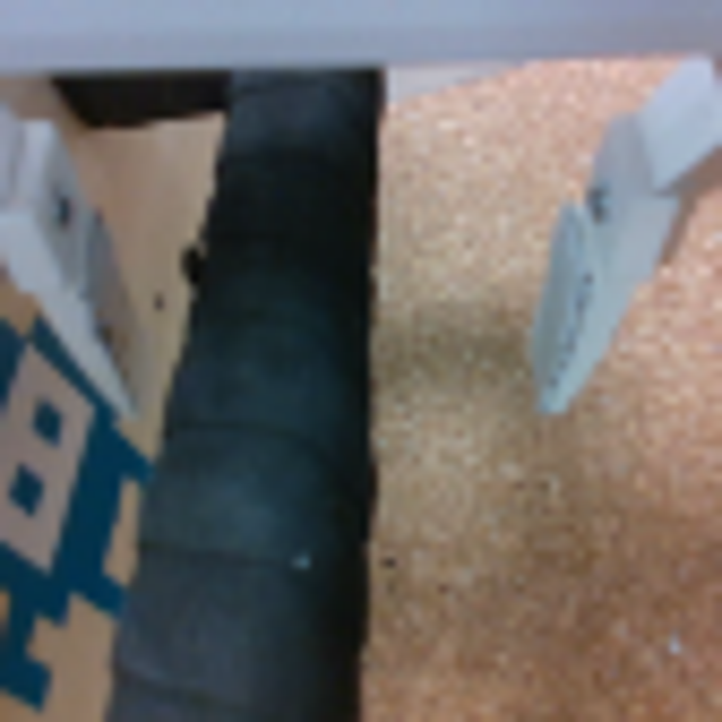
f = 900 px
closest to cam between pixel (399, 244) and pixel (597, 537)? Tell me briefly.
Pixel (597, 537) sits closer.

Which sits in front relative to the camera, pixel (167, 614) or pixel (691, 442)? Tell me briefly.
Pretty sure it's pixel (167, 614).

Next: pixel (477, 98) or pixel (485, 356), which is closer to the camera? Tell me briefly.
pixel (485, 356)

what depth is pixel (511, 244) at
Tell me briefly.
Approximately 12.1 in.

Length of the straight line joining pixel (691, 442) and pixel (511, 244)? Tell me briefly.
3.5 in or so.

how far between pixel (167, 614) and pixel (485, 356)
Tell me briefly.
approx 8.3 in

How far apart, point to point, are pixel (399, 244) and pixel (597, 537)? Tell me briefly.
approx 4.8 in

